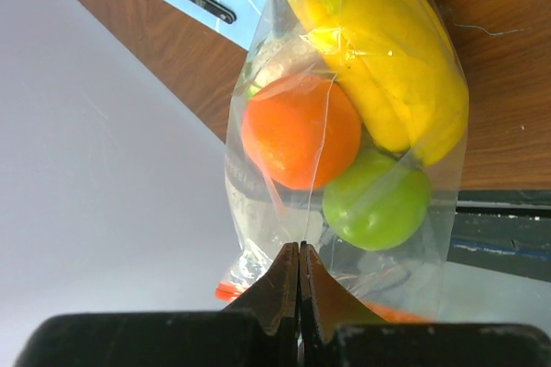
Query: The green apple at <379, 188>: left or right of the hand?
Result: right
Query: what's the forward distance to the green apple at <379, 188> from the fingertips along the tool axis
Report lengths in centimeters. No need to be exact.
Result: 7
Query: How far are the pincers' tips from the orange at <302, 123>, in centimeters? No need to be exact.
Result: 9
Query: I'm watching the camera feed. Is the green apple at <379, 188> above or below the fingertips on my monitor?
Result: above
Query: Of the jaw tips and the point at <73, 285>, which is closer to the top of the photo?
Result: the jaw tips
